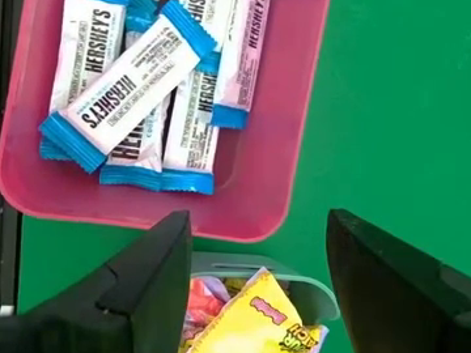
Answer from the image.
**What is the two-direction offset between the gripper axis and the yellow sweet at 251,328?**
Right 0.3 centimeters, down 9.8 centimeters

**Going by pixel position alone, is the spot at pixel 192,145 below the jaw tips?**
No

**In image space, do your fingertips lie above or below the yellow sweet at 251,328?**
Above

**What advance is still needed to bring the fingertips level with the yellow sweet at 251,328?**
Approximately 6.9 centimeters

